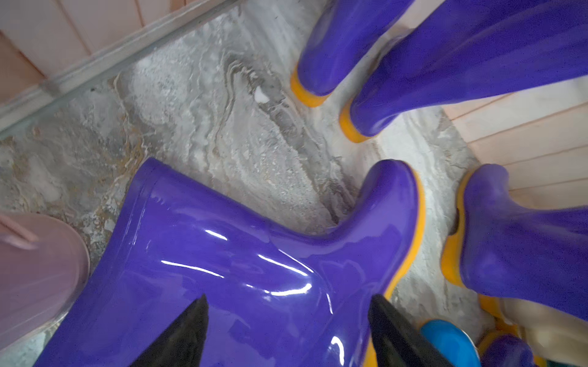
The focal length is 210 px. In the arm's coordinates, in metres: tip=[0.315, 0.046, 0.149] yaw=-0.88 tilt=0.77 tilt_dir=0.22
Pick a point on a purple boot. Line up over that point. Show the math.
Purple boot: pixel (223, 254)
Spot straight below the gripper: (244, 269)
Error right in the image: about -0.018 m
Error up in the image: about 0.012 m
Image right, in the arm's axes = (cos(yaw), sin(yaw)) = (cos(-0.88), sin(-0.88)) = (0.637, -0.771)
Image up, in the arm's axes = (-sin(yaw), cos(yaw)) = (0.771, 0.637)
Move = error right * image right + error up * image up = -0.018 * (0.637, -0.771) + 0.012 * (0.771, 0.637) = (-0.002, 0.022) m
Goal = tip + move = (0.315, 0.046) + (-0.002, 0.022) = (0.313, 0.068) m
Length of the move = sqrt((-0.002)^2 + 0.022^2) = 0.022 m
Lined up to begin with (within 0.02 m)? 0.022 >= 0.02, so no
